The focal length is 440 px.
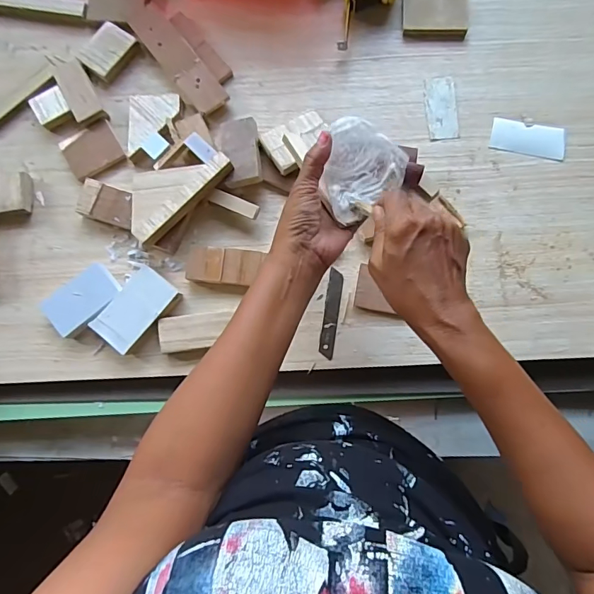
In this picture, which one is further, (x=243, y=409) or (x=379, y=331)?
(x=379, y=331)

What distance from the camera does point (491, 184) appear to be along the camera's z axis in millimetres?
510

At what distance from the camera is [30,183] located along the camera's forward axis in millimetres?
552

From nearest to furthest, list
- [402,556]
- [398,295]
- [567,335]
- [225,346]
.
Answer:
[402,556] < [398,295] < [225,346] < [567,335]

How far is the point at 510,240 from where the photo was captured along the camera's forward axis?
1.639 feet

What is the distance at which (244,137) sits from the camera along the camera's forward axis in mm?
517

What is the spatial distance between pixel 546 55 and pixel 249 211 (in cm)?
42.2

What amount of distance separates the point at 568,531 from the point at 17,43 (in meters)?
0.784

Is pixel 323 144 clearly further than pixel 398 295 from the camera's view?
Yes

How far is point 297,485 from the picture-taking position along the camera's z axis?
298 mm

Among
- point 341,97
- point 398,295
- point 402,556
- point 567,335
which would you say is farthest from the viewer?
point 341,97

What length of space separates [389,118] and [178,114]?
10.14 inches

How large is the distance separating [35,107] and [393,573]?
2.027 ft

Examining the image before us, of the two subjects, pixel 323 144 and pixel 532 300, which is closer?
pixel 323 144

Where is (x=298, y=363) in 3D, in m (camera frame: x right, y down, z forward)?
(0.003, 0.074, 0.498)

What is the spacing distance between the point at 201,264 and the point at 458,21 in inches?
17.19

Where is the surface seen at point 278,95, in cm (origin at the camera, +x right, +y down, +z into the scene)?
(-2.1, -25.5, 55.1)

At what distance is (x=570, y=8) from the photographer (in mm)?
527

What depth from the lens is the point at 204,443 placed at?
0.320 metres

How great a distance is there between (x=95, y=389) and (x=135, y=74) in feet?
1.291

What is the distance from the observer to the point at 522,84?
522 millimetres

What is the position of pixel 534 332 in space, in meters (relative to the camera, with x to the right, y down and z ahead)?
(0.279, 0.042, 0.495)

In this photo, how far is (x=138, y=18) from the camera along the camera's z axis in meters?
0.562
